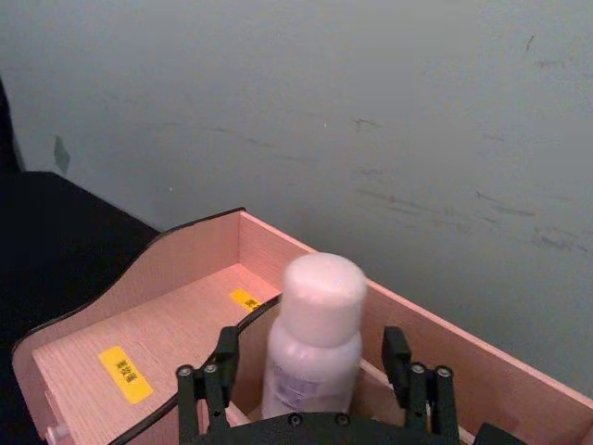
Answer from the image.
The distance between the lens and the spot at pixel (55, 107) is 64.5 cm.
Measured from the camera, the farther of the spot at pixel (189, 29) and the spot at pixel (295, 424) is the spot at pixel (189, 29).
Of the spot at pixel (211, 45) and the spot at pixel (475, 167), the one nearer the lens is the spot at pixel (475, 167).
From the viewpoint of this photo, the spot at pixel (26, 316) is 37.6 cm away.
